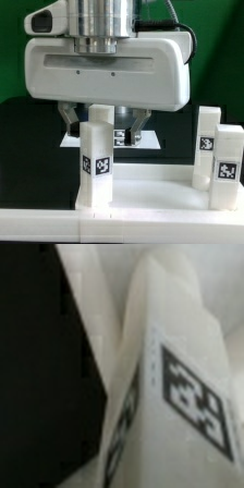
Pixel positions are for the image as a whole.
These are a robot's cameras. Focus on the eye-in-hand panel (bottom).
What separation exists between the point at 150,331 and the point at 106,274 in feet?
0.240

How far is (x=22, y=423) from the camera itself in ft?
0.672

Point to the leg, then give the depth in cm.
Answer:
(187,462), 8.7 cm

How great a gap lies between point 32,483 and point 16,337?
0.043m

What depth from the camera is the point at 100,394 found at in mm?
198

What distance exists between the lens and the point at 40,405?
20.2 cm

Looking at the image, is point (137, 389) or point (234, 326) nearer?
point (137, 389)

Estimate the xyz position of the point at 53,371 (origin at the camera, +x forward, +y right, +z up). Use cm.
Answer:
(19.8, -3.1, -0.1)

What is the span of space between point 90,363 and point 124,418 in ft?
0.308

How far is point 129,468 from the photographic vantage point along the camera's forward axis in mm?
84

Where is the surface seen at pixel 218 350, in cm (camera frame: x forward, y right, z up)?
(13.9, 3.3, 0.3)

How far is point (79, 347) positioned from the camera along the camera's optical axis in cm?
19.4

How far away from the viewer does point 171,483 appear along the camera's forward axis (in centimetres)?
8.0

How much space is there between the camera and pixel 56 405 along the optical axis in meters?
0.201

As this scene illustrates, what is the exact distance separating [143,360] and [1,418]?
11.8 centimetres

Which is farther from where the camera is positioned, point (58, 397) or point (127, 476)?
point (58, 397)

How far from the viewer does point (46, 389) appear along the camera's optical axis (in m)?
0.200

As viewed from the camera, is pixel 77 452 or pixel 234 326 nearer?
pixel 234 326
